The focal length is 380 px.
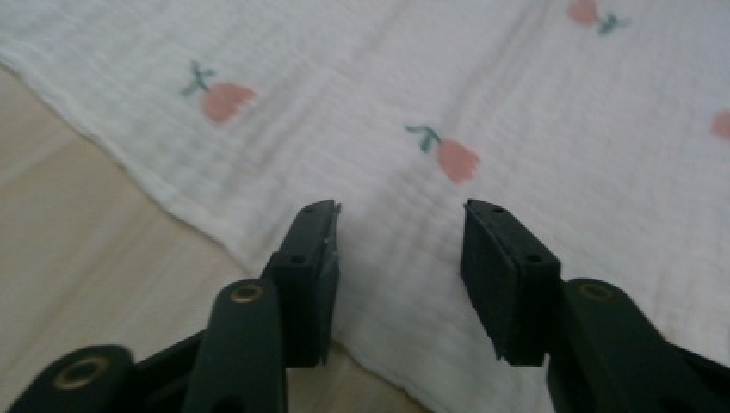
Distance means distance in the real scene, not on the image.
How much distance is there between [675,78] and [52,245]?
23.2 centimetres

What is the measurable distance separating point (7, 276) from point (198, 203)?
54mm

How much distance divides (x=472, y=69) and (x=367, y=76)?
4.1 cm

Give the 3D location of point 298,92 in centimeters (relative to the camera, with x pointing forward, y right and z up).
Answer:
(13.5, -2.4, 4.2)

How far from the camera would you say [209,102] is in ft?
0.431

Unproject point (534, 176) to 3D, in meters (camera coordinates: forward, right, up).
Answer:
(0.129, 0.059, 0.011)

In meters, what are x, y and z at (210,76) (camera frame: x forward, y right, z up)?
(0.136, -0.056, 0.048)

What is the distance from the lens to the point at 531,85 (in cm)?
14.4

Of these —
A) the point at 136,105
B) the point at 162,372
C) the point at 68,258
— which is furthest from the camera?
the point at 136,105

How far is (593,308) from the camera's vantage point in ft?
0.206

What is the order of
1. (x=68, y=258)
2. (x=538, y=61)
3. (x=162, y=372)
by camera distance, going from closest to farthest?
(x=162, y=372), (x=68, y=258), (x=538, y=61)

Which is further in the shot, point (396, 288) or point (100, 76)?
point (100, 76)

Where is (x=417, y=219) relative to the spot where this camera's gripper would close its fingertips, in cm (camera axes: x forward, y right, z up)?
(0.6, 0.7, 0.3)

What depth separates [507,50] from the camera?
150mm

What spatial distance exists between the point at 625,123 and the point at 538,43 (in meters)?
0.047

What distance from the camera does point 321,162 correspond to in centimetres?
12.5

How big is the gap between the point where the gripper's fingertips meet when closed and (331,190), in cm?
2.5

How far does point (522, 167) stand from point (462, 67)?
46 millimetres

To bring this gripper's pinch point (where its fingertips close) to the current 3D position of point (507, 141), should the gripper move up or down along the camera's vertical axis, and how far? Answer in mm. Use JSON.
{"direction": "up", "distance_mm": 31}

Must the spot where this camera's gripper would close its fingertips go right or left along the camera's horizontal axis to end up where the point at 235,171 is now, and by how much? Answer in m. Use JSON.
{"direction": "left", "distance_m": 0.052}

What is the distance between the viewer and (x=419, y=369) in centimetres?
10.3

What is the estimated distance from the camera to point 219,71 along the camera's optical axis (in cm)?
13.7

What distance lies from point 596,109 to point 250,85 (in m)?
0.131

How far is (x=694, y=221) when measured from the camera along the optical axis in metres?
0.127

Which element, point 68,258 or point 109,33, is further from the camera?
point 109,33

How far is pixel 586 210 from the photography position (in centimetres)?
12.6

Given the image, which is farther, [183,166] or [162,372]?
[183,166]
